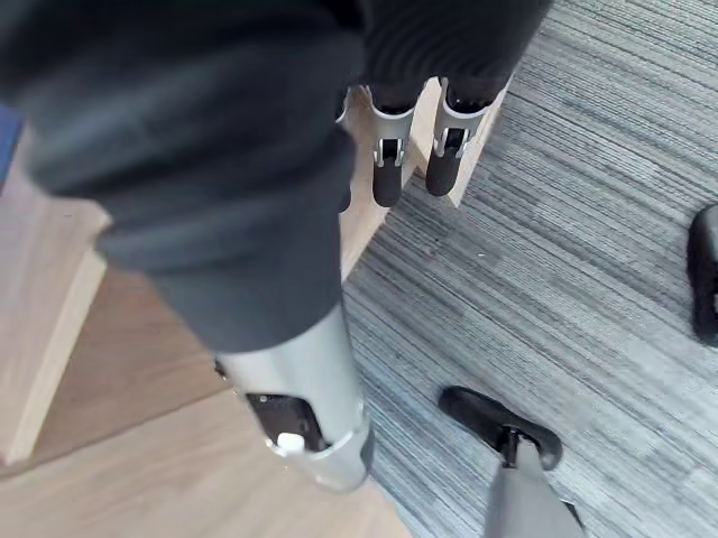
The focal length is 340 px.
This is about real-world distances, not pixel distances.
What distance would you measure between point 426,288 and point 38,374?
519mm

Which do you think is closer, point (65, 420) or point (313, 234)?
point (313, 234)

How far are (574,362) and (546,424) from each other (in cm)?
10.7

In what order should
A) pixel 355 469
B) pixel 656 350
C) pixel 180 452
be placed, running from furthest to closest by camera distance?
pixel 656 350 > pixel 180 452 > pixel 355 469

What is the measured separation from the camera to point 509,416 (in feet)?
1.811

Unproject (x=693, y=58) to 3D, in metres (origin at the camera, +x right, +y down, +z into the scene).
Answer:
(0.478, -0.309, 0.458)

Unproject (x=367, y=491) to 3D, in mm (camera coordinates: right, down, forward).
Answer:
(32, 352, 577)

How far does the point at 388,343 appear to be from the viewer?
0.643 meters

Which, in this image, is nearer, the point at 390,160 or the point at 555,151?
the point at 390,160

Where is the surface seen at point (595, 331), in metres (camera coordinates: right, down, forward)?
(0.368, 0.073, 0.510)

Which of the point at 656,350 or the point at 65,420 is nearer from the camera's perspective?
the point at 65,420

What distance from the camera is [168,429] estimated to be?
415 mm

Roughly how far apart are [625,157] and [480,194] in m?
0.199

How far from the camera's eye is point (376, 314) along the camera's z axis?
653mm

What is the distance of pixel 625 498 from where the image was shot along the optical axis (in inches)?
19.63

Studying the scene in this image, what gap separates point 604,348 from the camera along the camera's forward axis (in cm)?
50.6

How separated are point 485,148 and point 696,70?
28.5 centimetres

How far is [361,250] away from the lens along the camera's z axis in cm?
64.8

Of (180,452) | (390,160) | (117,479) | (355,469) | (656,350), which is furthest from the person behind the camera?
(656,350)

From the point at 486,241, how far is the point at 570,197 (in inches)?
5.25

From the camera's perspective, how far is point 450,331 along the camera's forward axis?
59.6 cm

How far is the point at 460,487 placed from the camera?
1.945ft

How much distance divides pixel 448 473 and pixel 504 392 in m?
0.178
